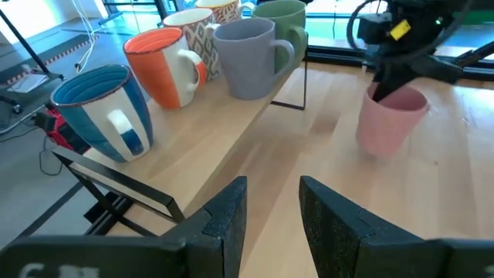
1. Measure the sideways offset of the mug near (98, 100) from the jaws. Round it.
17 centimeters left
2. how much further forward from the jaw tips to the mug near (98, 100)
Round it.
approximately 16 centimeters
